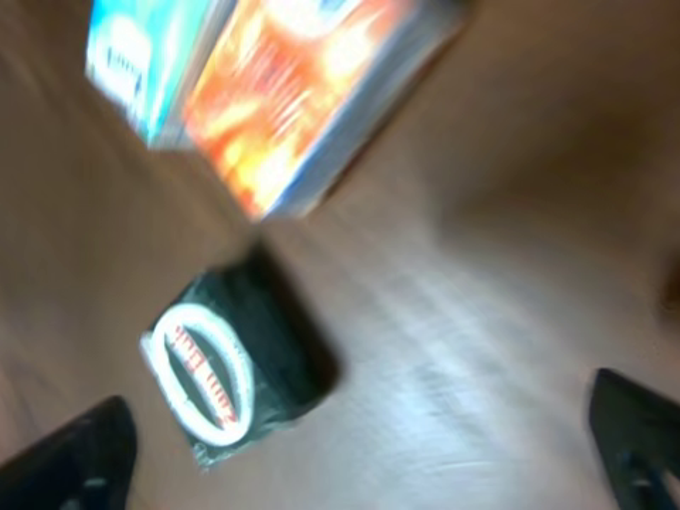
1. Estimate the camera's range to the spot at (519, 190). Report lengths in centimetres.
Approx. 12.5 cm
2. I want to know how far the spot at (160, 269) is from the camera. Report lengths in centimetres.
Approx. 22.2 cm
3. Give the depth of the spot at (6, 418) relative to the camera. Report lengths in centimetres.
Approx. 37.8 cm
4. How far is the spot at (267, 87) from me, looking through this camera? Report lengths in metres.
Approx. 0.131 m
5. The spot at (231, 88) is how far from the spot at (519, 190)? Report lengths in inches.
Approx. 3.5 in
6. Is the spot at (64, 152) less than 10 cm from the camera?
No
